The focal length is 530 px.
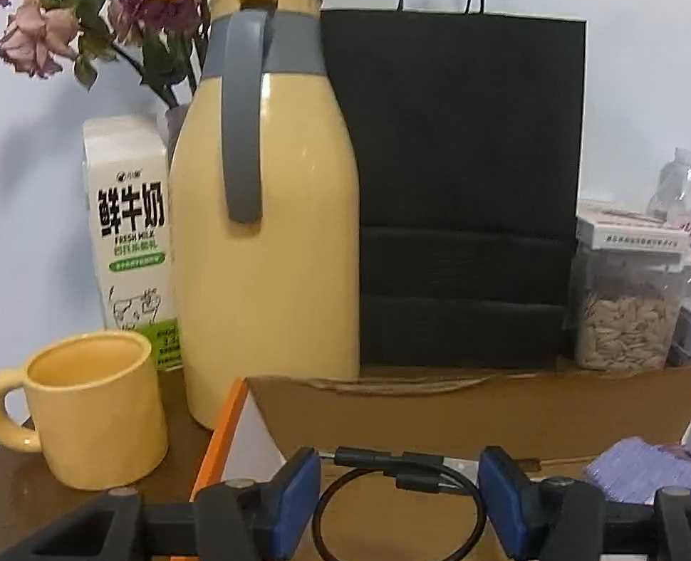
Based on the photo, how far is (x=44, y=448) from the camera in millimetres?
302

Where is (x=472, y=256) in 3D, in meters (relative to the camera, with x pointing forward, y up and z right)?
(0.460, 0.022, 0.112)

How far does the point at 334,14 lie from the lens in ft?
1.43

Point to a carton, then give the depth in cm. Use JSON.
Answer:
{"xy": [131, 238], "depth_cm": 42.9}

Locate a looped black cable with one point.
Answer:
[398, 530]

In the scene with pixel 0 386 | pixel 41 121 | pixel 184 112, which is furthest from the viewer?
pixel 41 121

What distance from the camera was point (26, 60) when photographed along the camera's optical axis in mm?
336

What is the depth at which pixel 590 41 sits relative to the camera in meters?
0.50

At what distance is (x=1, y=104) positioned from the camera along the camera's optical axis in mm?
581

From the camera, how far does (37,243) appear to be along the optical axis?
0.63m

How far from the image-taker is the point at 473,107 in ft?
1.42

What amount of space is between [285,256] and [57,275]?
46.1cm

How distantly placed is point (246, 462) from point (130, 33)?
0.41m

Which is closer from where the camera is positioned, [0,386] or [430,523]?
[430,523]

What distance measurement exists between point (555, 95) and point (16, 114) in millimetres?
641

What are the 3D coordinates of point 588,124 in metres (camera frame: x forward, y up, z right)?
(0.522, 0.176, 0.260)

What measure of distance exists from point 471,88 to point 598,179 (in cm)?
21.2

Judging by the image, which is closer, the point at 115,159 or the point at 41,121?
the point at 115,159

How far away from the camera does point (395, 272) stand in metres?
0.47
